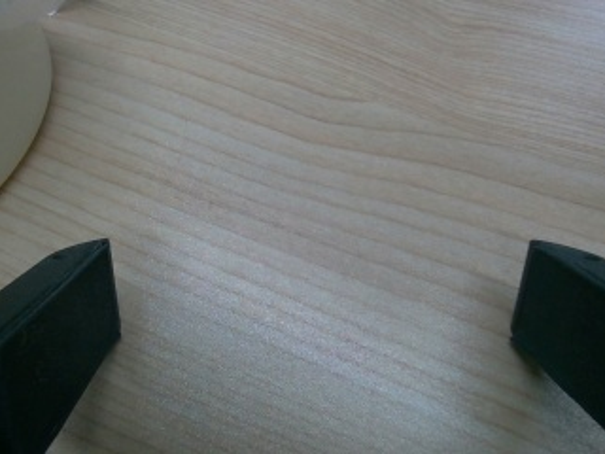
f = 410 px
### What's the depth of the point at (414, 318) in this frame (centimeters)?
The camera is 10.3 cm from the point at (414, 318).

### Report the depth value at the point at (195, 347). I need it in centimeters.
Roughly 9.8 cm from the viewpoint.

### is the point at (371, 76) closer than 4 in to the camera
Nope.

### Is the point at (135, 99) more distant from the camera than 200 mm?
Nope.

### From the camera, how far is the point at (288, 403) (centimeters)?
The camera is 9.4 cm from the point at (288, 403).

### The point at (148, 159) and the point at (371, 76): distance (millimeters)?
That's roughly 76 mm.

